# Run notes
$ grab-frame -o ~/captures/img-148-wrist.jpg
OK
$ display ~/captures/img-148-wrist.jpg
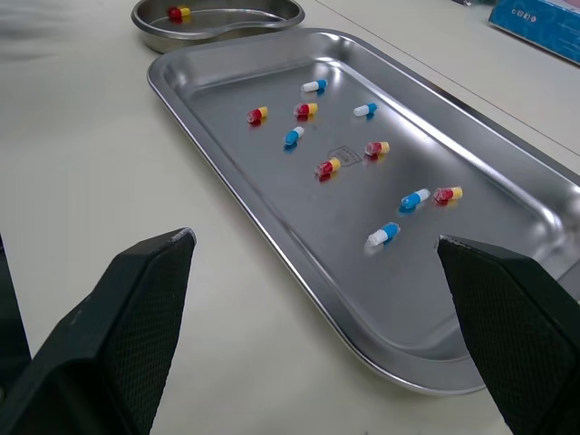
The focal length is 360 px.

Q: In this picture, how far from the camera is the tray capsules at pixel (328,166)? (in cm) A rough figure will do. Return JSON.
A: {"value_cm": 24}
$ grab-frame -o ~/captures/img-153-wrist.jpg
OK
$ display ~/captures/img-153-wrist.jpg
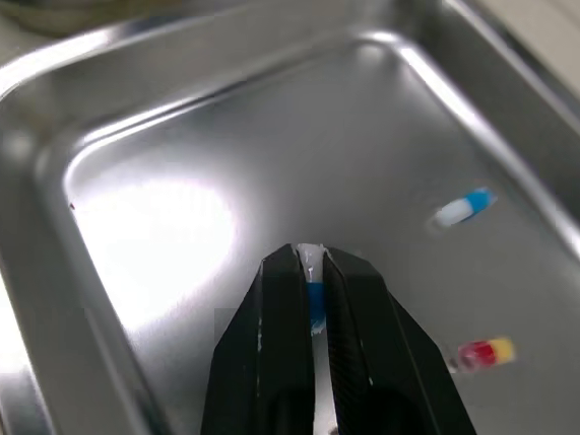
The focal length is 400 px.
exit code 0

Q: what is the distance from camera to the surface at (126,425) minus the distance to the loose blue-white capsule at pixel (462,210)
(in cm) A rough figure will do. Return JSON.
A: {"value_cm": -4}
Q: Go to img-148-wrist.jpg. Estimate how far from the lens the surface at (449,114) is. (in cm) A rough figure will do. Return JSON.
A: {"value_cm": 28}
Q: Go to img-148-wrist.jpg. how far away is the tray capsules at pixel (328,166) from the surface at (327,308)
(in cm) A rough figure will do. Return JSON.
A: {"value_cm": 12}
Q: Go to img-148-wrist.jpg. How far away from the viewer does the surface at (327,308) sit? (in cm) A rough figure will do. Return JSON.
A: {"value_cm": 15}
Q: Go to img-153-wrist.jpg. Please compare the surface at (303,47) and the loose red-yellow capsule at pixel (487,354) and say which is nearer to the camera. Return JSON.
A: {"value": "loose red-yellow capsule at pixel (487,354)"}
